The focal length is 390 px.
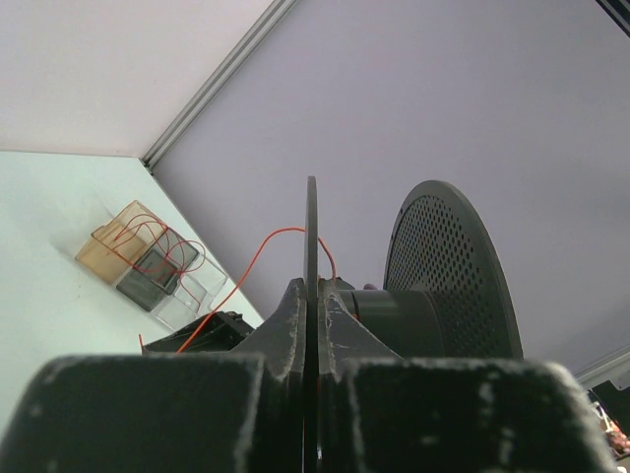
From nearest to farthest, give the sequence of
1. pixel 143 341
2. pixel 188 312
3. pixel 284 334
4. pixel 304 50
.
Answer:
pixel 284 334 < pixel 143 341 < pixel 188 312 < pixel 304 50

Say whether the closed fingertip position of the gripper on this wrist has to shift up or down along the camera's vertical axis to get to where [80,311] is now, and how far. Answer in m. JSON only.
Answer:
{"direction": "down", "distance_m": 0.094}

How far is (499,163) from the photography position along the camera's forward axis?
81.4 cm

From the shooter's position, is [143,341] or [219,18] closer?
[143,341]

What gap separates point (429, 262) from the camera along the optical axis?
0.602ft

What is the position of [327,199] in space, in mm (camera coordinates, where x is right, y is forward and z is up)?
(21, 924, 96)

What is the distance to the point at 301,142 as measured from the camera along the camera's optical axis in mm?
920

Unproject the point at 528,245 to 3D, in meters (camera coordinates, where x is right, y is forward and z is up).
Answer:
(0.452, 0.823, -0.014)

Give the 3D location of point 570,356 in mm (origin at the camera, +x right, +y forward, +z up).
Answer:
(554, 837, -256)

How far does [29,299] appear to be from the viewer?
0.541 m

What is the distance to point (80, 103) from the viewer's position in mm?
720

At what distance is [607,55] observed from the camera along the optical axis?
73.4 cm

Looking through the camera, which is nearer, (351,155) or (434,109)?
(434,109)

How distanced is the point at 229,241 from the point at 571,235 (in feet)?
2.598

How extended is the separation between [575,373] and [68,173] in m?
1.141

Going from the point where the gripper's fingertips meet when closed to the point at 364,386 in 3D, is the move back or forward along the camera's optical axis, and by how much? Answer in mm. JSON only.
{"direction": "back", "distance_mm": 116}

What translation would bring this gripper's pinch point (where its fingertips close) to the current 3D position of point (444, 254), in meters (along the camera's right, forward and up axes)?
(0.057, 0.020, 0.011)

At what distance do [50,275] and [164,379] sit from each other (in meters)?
0.688

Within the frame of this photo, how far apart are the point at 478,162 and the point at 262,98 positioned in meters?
0.524

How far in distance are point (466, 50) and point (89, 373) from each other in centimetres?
92.8

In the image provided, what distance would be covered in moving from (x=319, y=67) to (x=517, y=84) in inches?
16.76

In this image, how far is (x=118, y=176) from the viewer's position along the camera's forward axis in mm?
871

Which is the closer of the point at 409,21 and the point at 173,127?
the point at 409,21

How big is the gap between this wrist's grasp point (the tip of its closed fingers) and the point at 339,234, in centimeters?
78.2

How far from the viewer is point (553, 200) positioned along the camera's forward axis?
79.7 centimetres

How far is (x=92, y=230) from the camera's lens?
2.339 ft

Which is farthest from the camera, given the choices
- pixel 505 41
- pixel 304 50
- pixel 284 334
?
pixel 304 50
